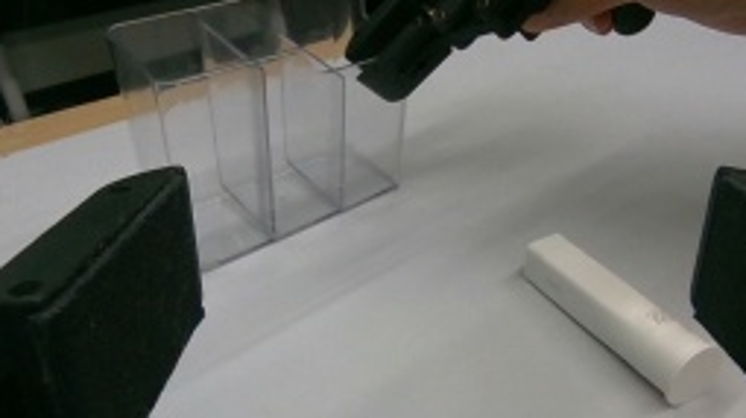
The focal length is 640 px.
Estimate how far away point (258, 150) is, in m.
0.297
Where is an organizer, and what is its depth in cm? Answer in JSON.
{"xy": [255, 112], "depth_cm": 28.6}
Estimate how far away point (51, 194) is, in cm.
37.1
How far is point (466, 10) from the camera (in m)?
0.270
